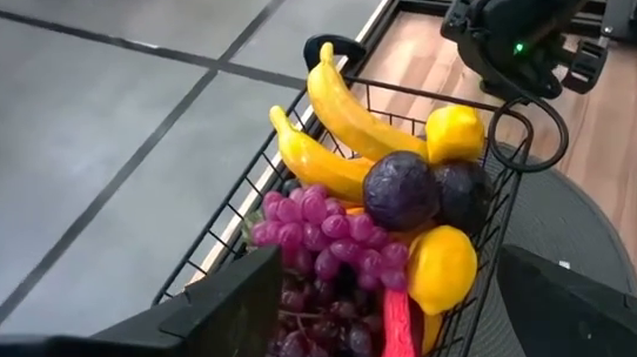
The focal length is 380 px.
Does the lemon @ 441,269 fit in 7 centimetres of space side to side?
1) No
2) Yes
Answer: 2)
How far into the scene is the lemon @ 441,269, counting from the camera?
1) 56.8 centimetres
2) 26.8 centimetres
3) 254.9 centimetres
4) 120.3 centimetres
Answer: 2)
